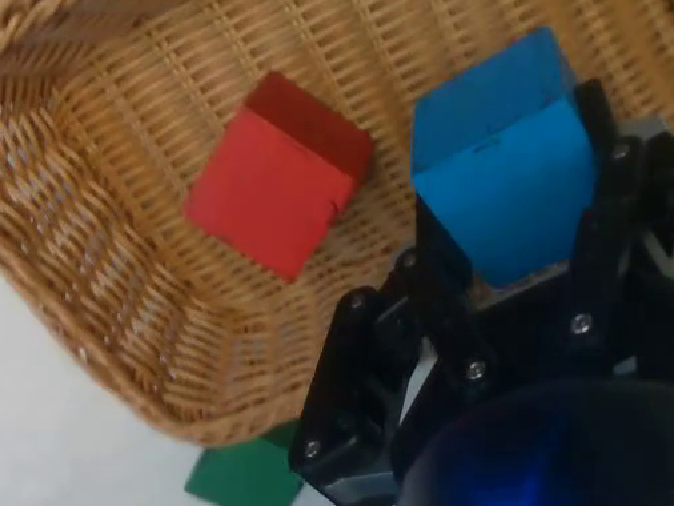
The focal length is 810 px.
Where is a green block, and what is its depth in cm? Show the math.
Location: (245, 478)
Edge pixels: (222, 449), (301, 484)
Size in the image = sqrt((301 - 222)^2 + (484 - 449)^2) = 86 px
True size ≈ 4.0 cm
Depth = focal length * true size / size in the image = 810 * 4.0 / 86 = 37.7 cm
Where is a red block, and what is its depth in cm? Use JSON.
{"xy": [287, 167], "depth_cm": 27.9}
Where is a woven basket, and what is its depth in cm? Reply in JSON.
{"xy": [109, 69], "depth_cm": 32.8}
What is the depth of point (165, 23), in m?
0.316
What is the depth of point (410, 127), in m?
0.325
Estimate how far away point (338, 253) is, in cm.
35.6
